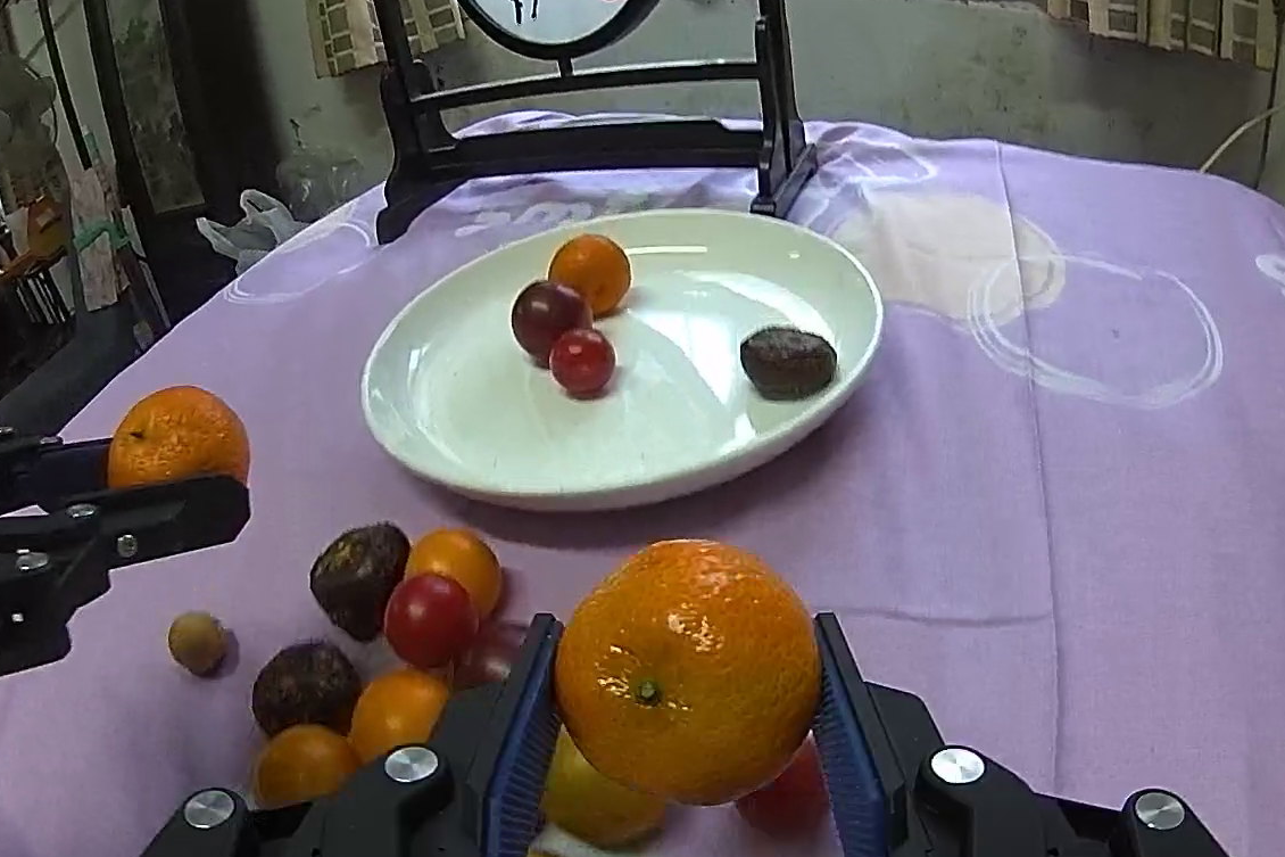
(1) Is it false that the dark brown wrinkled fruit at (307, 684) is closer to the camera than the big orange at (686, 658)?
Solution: yes
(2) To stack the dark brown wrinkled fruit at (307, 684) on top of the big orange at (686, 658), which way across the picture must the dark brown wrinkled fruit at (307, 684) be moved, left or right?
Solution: right
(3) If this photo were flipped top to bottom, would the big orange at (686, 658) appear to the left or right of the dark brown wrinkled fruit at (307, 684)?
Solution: right
